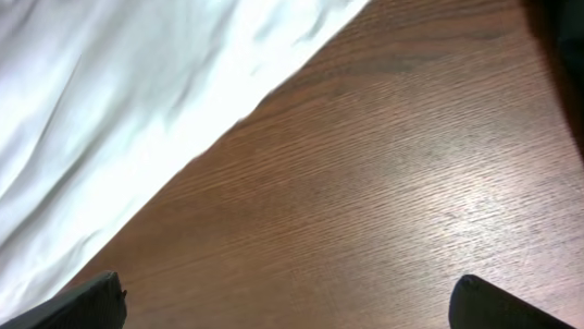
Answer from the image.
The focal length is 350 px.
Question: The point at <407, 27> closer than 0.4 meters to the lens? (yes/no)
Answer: Yes

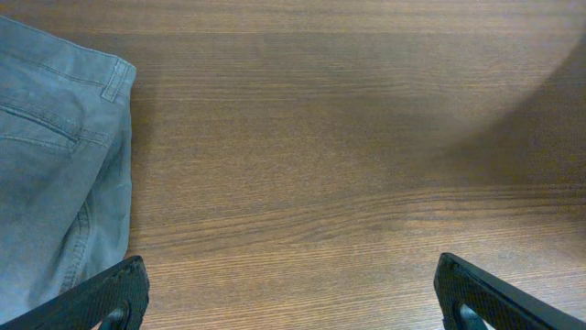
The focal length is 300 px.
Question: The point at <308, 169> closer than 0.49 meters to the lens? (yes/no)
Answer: Yes

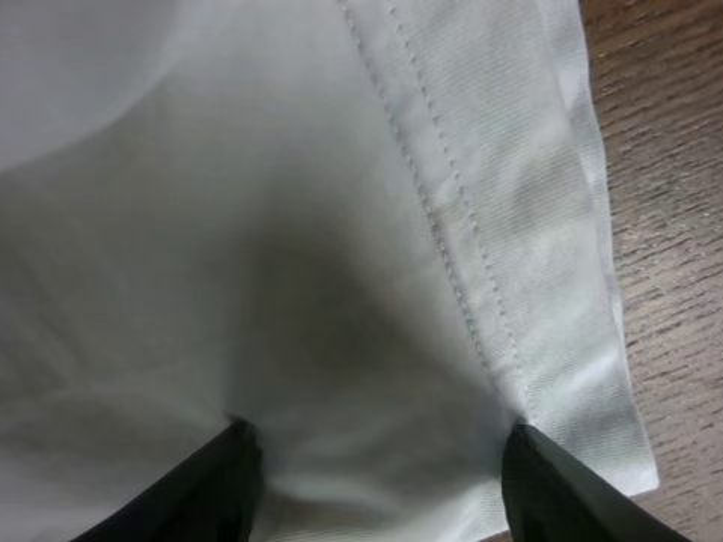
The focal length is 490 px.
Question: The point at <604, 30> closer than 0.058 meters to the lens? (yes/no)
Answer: No

